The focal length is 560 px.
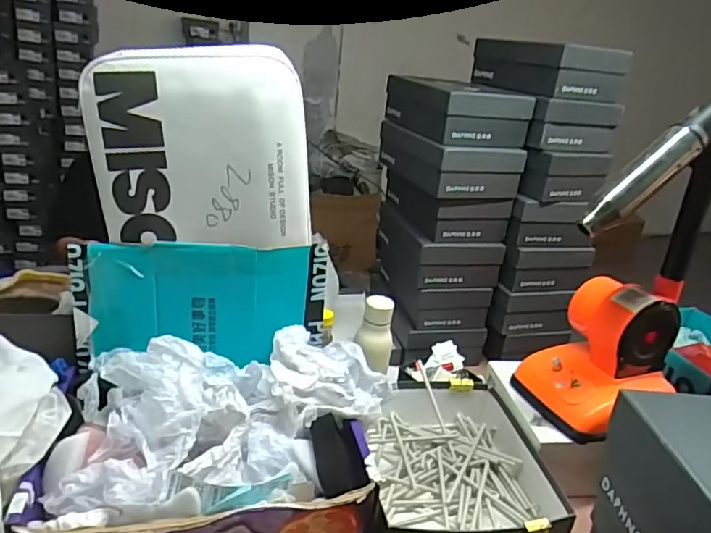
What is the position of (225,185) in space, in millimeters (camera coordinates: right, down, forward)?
(-179, -112, 773)

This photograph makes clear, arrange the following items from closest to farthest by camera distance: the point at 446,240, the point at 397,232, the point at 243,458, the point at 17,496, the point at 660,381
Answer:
the point at 17,496, the point at 243,458, the point at 660,381, the point at 446,240, the point at 397,232

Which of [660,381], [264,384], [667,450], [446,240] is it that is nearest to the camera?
[667,450]

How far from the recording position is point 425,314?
44.74 inches

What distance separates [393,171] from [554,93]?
364 mm

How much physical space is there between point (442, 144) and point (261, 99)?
38.6 centimetres

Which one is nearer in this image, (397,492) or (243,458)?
(243,458)

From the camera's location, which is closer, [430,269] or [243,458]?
[243,458]

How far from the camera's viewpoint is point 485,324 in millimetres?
1168

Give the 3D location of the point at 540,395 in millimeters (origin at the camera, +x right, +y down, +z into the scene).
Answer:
(295, 205, 897)

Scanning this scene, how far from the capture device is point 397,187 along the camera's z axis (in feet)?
4.046

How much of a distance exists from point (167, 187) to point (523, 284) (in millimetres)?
705

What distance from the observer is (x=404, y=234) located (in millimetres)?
1163

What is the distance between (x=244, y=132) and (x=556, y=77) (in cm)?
59.1

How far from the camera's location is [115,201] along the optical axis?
75.6 centimetres

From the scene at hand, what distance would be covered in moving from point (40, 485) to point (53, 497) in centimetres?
2.4

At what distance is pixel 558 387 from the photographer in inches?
34.15

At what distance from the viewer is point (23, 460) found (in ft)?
2.054

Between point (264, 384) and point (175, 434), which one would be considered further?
point (264, 384)

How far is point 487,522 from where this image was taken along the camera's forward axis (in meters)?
0.794

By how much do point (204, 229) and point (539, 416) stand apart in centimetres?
58.5

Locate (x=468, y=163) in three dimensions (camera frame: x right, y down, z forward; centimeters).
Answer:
(20.4, -18.6, 101.2)

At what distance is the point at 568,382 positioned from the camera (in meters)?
0.865
